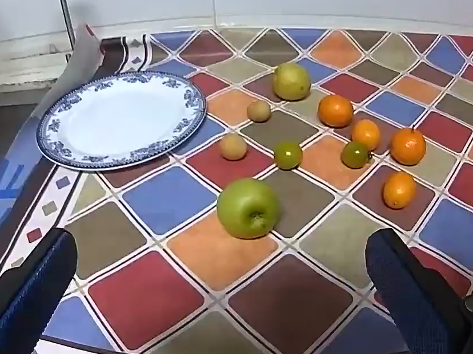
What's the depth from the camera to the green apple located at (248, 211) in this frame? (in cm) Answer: Approximately 26.2 centimetres.
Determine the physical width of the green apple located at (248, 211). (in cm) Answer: I'd estimate 4.9 centimetres.
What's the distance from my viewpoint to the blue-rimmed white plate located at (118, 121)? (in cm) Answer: Its depth is about 43.7 centimetres.
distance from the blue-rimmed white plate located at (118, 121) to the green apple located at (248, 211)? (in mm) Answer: It's about 243 millimetres.
